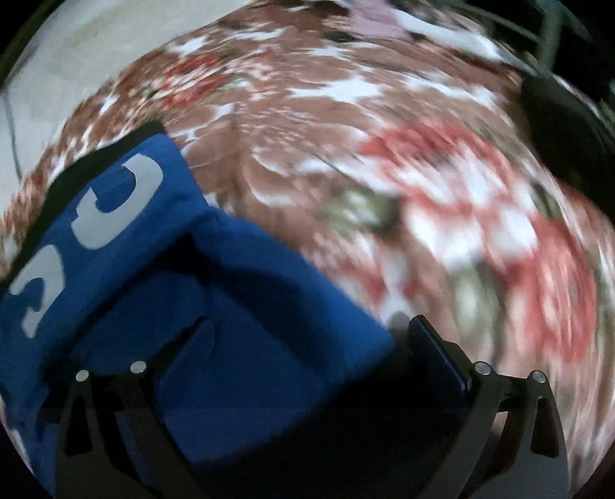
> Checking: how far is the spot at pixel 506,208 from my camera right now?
It's 13.9 cm away.
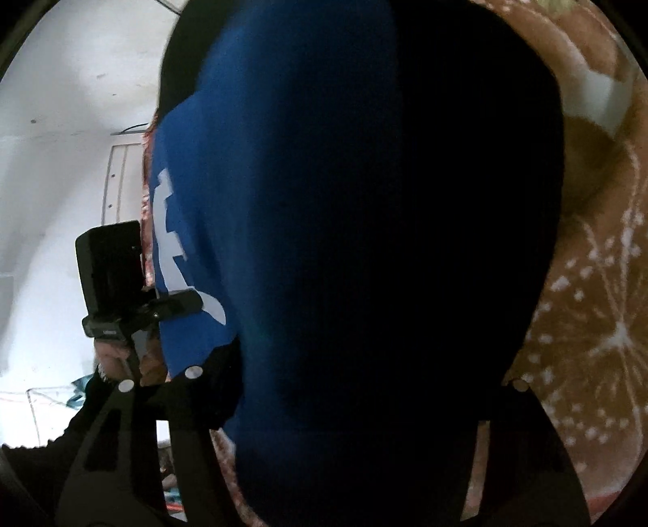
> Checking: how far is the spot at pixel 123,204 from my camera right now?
It's 83.9 cm away.
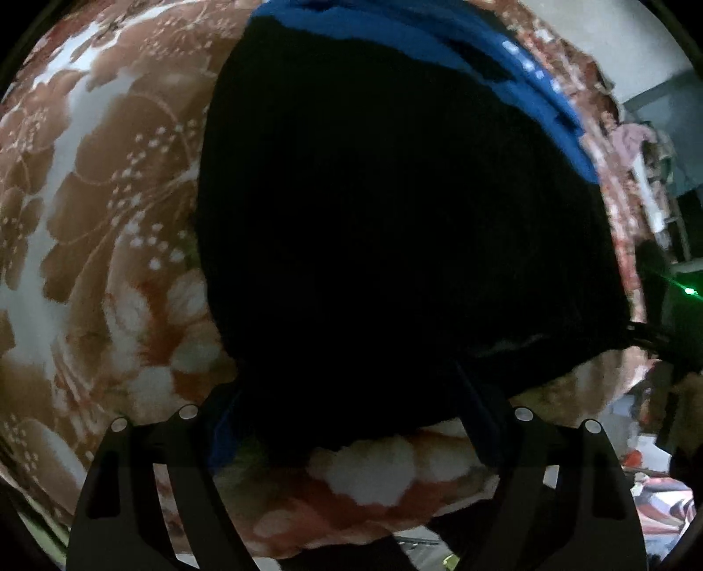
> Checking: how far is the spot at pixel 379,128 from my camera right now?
It's 14.3 cm away.
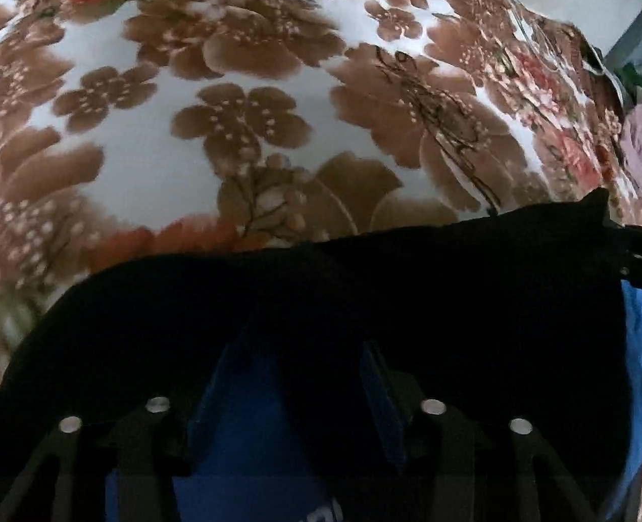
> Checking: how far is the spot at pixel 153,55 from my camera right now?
It's 19.0 cm away.
